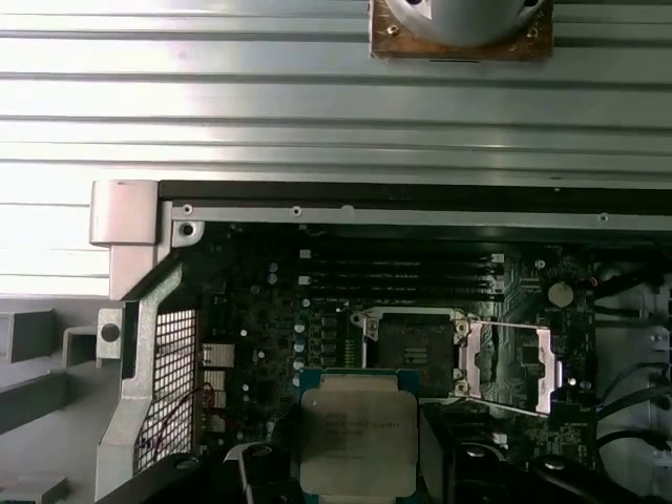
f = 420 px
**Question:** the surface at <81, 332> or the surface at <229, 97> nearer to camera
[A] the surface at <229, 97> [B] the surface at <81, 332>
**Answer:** B

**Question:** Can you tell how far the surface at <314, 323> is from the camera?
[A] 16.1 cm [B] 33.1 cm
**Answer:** B

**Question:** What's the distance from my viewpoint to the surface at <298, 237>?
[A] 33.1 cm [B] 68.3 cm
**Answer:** A

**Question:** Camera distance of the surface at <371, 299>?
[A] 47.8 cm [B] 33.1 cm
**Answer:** B

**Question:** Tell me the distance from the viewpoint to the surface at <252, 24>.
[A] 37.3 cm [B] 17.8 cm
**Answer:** A

